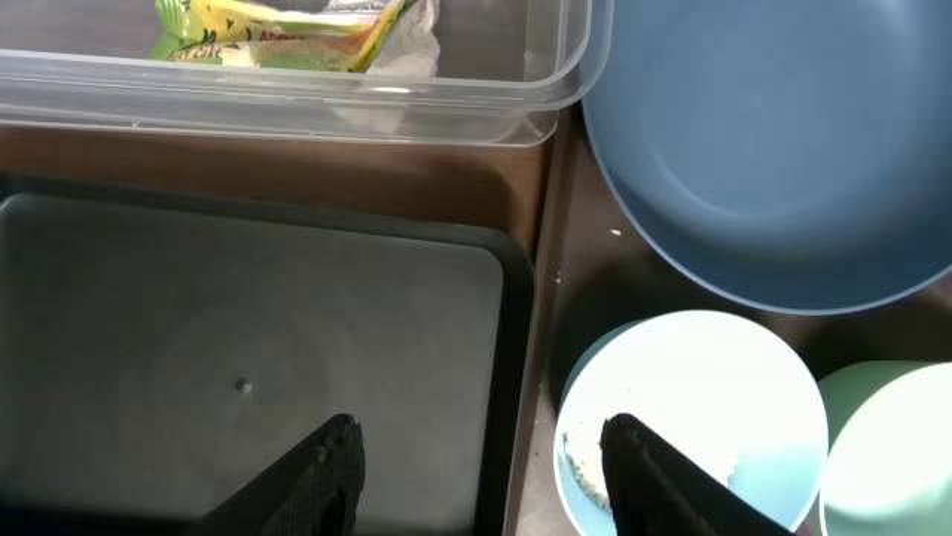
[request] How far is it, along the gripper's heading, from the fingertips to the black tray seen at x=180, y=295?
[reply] about 13.6 centimeters
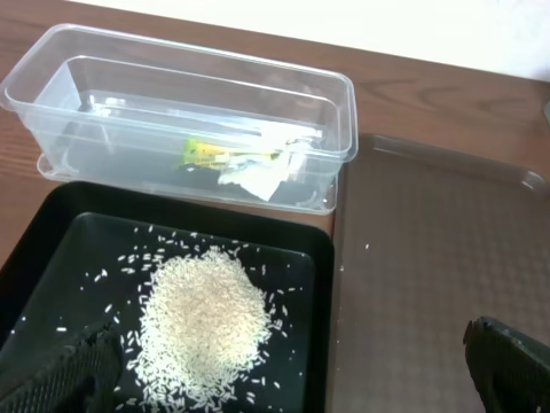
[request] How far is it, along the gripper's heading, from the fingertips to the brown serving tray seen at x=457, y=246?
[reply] about 29.4 centimeters
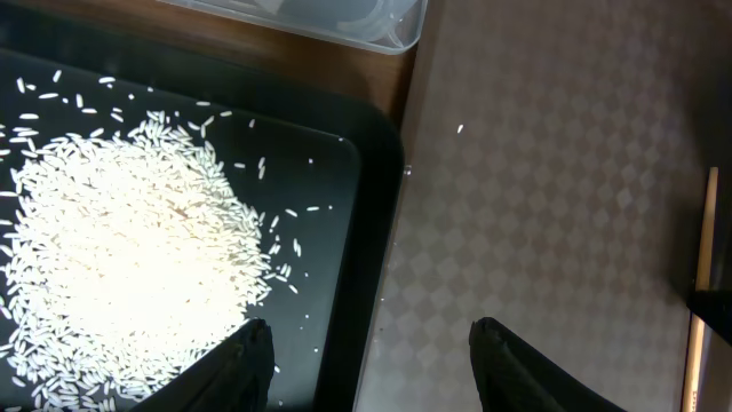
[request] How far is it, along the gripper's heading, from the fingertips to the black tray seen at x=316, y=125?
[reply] about 12.5 centimeters
